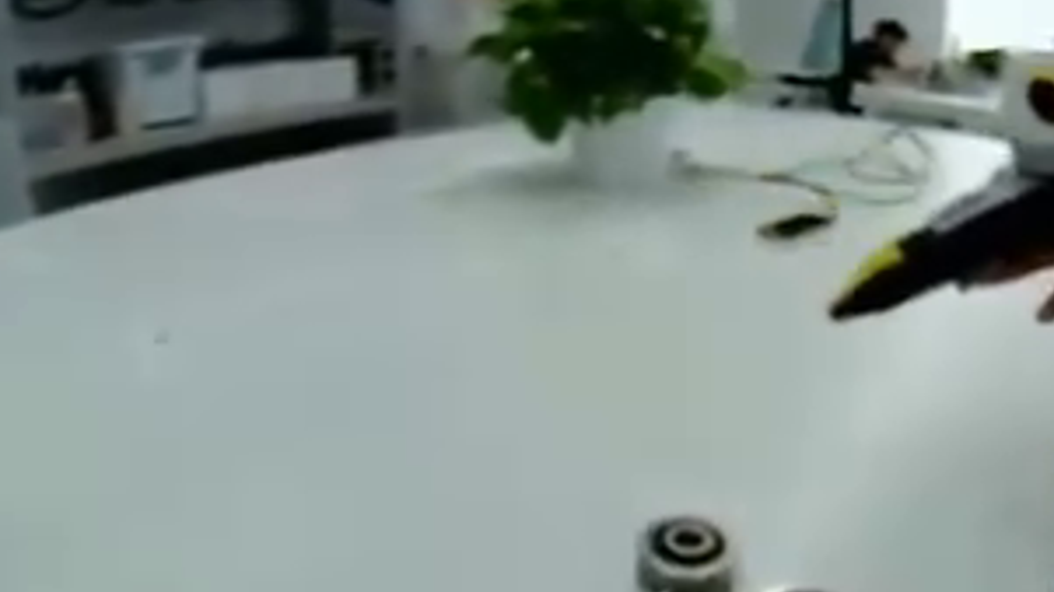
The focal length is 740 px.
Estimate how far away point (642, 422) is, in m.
0.421
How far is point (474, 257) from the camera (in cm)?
70.0
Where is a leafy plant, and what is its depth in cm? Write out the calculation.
Pixel: (600, 43)
Edge pixels: (503, 62), (706, 8)
Size in the image = sqrt((706 - 503)**2 + (62 - 8)**2) = 210 px
Physical size ~ 27.2 cm
Depth = focal length * physical size / size in the image = 740 * 27.2 / 210 = 95.8 cm
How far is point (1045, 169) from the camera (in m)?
0.314
